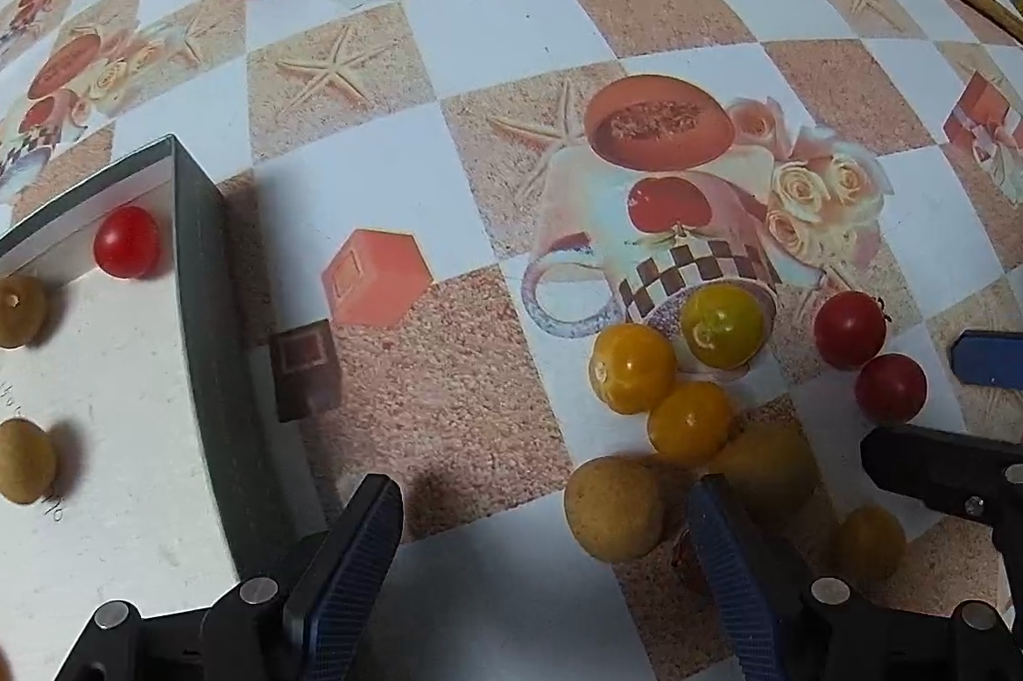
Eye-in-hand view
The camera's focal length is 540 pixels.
**How broad is the round tan longan at pixel (614, 506) in mm?**
22 mm

**camera to the round tan longan at pixel (614, 506) distance pls
(in mm)**
113 mm

**how far away is the red tomato at pixel (124, 241) from the camera in this shot
(in mm)**
124 mm

